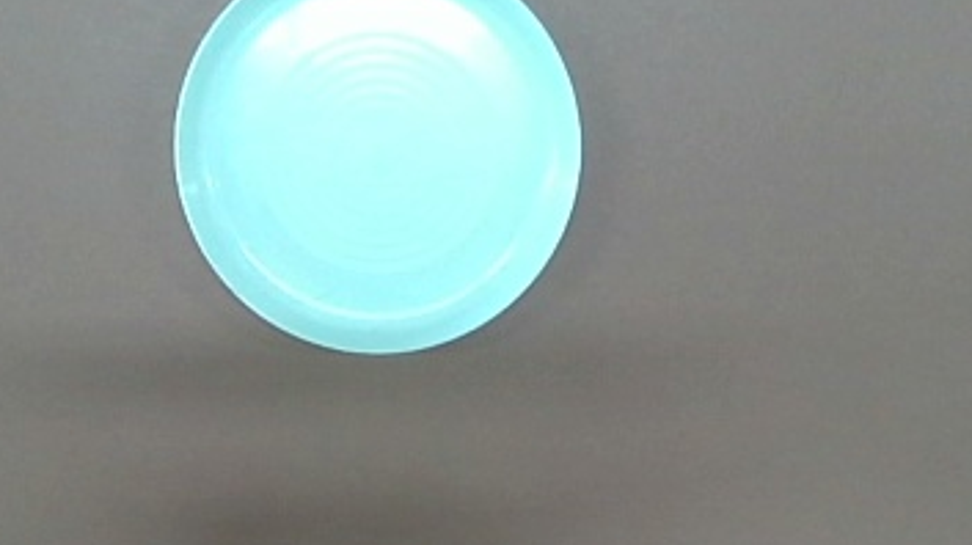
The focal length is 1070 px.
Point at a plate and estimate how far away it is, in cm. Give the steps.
Location: (381, 114)
Endpoints: (177, 147), (579, 147)
Apparent span = 579 − 177 = 402 px
Real span ≈ 18.5 cm
Distance = focal length × real span / apparent span = 1070 × 18.5 / 402 = 49.2 cm
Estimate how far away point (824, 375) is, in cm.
53.0
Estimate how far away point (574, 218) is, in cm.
51.1
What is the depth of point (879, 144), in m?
0.506
